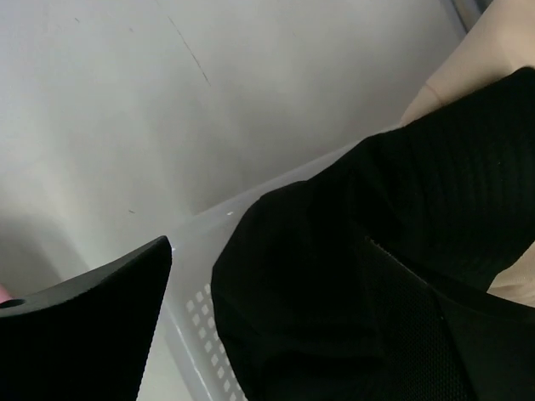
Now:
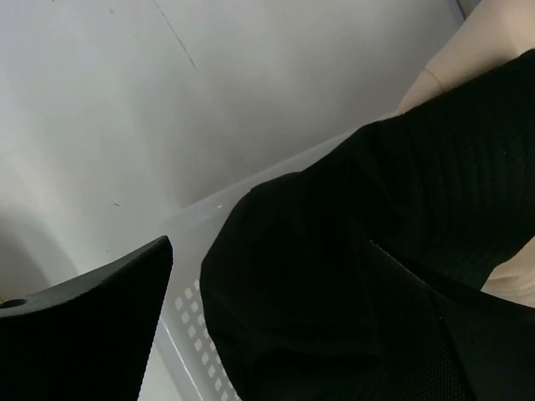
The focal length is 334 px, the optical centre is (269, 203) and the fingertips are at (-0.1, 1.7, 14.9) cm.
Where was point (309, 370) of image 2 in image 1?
[316, 369]
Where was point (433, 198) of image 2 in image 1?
[432, 205]
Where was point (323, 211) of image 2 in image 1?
[328, 218]
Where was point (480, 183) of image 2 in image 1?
[476, 191]
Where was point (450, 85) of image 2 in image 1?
[449, 99]
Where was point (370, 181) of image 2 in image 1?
[372, 190]
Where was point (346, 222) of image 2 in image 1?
[350, 228]
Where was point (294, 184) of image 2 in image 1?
[301, 192]
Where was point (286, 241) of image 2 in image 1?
[293, 245]
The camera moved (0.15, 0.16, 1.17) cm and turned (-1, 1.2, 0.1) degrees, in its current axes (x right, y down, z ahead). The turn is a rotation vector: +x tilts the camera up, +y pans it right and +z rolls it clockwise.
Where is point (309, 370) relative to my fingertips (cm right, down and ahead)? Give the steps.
Same point in image 1: (316, 369)
Lens distortion: small
Corrected for the turn = (316, 369) rotated by (1, -1.2, -0.1) degrees = (309, 361)
Shift in y = 361 − 370 = -9 px, too small to triangulate
Depth by eye ≈ 18.9 cm
Right of the camera ≈ 2.3 cm
Down from the camera ≈ 9.6 cm
From the fingertips = (right, down, depth) − fingertips = (2.3, 9.6, 18.9) − (-0.1, 1.7, 14.9) = (2.4, 7.9, 4.0) cm
Would closing now pinch that exact spot? no
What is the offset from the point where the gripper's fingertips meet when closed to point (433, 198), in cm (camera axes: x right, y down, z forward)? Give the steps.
Same point in image 1: (432, 205)
Lens distortion: small
Corrected for the turn = (432, 205) rotated by (1, -1.2, -0.1) degrees = (423, 199)
Shift in x = 423 − 433 = -10 px
Pixels from centre = 423 − 269 = 154 px
Depth = (focal length × move right − pixels from centre × move ahead) / shift = (334 × 0.15 − 154 × 1.17) / (-10) = (50.1 − 180.18) / (-10) = -130.08 / (-10) = 13.0 cm
Right of the camera = (x − centre x) × depth / focal length = (433 − 269) × 13.0 / 334 = 6.4 cm
Down from the camera = (y − centre y) × depth / focal length = (198 − 203) × 13.0 / 334 = -0.2 cm
From the fingertips = (right, down, depth) − fingertips = (6.4, -0.2, 13.0) − (-0.1, 1.7, 14.9) = (6.5, -1.9, -1.9) cm
Would closing now pinch that exact spot? no
